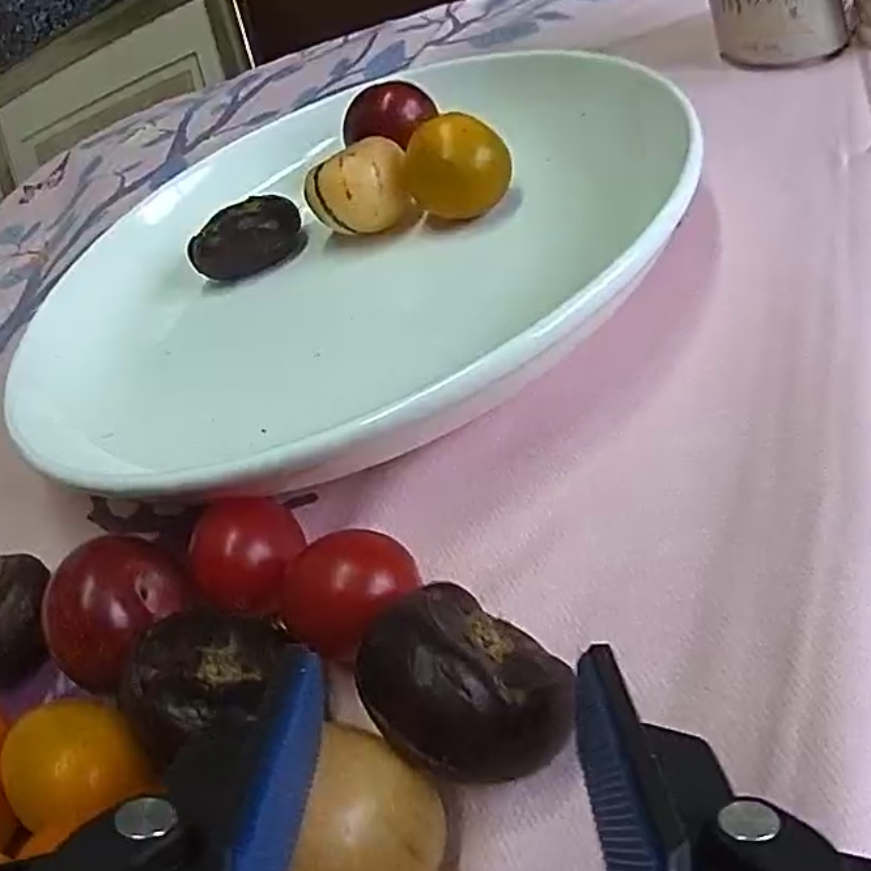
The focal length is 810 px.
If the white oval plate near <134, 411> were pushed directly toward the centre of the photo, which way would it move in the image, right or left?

right

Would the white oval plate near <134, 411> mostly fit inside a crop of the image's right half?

no

